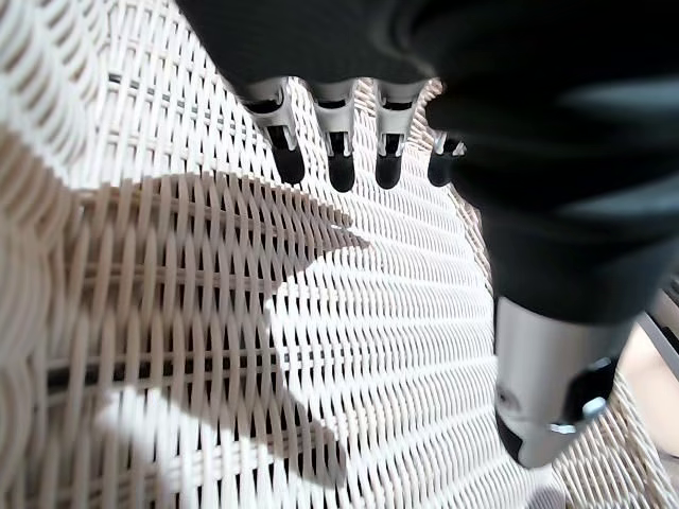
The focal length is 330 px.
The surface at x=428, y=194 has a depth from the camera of 297 mm.
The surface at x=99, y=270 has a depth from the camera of 108 mm.
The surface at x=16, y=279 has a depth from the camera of 80 mm.
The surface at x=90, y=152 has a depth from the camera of 120 mm.
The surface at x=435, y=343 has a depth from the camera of 217 mm.
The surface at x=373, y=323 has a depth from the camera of 185 mm.
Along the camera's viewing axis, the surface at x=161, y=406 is 105 mm out.
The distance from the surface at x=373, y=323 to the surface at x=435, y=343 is 56 mm.
